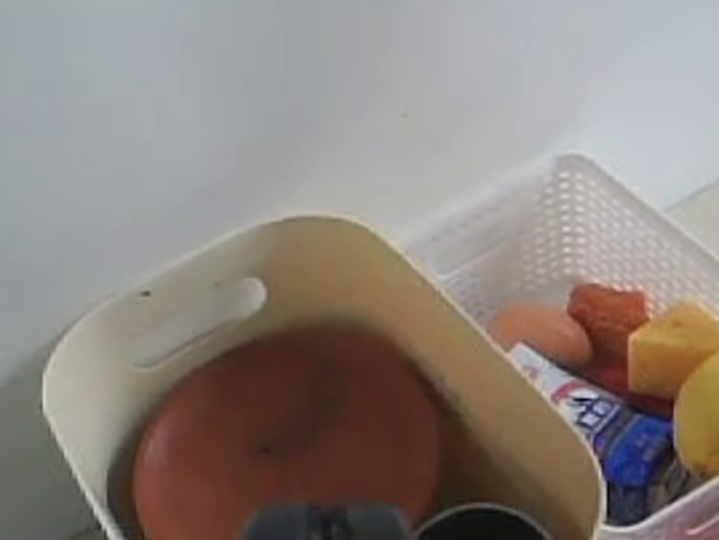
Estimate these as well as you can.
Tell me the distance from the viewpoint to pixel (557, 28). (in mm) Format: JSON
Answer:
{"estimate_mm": 678}
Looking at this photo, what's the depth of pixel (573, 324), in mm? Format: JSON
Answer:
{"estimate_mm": 722}
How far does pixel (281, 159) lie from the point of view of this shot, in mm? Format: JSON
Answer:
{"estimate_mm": 633}
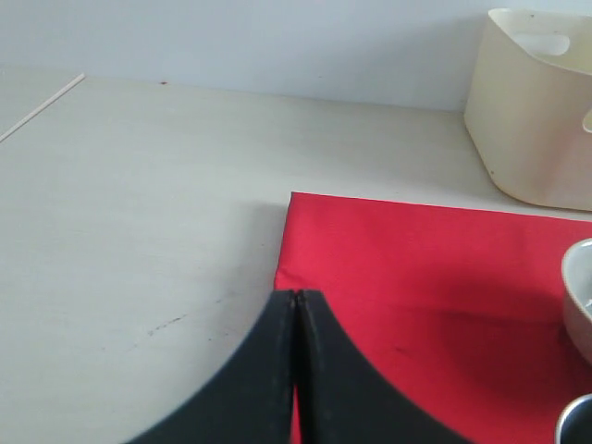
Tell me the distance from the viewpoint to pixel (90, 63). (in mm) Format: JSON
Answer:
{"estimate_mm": 671}
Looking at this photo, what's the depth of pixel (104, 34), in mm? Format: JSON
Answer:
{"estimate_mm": 644}
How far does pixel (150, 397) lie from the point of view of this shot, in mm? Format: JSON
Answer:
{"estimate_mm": 274}
